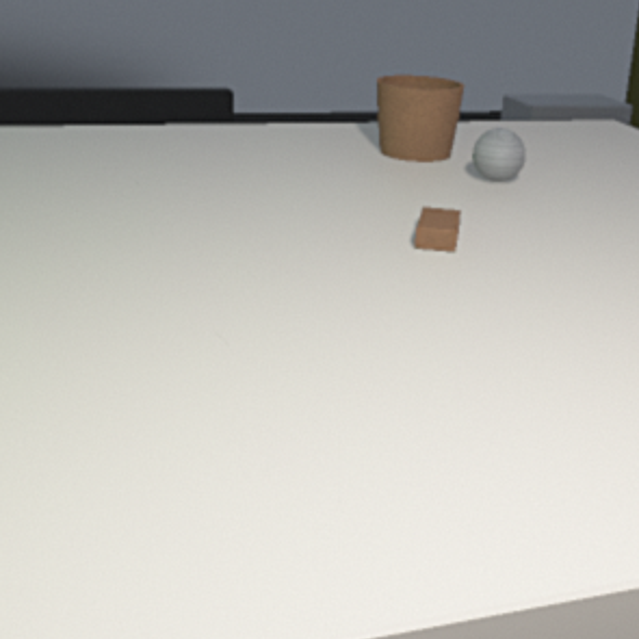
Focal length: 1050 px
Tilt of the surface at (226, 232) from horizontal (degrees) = 0
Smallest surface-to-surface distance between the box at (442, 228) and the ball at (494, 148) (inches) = 5.1
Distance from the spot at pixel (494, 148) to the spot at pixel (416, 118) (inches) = 3.5
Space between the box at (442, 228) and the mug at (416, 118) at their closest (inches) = 7.5
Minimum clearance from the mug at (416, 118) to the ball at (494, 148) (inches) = 1.9
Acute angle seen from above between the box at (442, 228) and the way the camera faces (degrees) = 9
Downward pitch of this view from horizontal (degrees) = 22
